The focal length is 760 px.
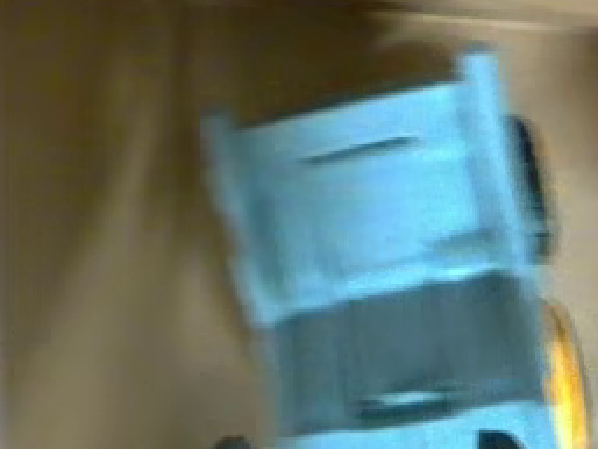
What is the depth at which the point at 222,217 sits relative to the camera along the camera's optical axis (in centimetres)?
18.8

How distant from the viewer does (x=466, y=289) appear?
121 millimetres

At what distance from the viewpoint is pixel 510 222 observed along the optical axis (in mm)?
116

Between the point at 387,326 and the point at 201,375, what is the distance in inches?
3.34

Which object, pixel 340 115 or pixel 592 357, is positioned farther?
pixel 592 357

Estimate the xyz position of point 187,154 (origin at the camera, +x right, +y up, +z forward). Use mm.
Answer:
(-27, 17, 186)

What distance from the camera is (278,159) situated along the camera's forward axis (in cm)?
12.3

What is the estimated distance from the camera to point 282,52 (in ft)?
0.59

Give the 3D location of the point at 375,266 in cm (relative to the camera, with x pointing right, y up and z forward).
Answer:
(1.3, -0.7, 12.3)

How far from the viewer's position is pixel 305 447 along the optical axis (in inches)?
4.79

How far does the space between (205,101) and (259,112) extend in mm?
14

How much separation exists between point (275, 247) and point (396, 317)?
2.3 cm

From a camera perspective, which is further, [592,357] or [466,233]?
[592,357]

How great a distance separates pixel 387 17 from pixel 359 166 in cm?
6.8

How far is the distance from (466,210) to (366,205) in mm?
16

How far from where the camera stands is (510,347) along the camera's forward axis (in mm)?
117

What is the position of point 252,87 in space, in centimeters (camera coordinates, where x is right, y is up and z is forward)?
(-1.1, 3.3, 18.3)

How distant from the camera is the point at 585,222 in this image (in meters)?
0.18

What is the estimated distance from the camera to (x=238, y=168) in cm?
12.5
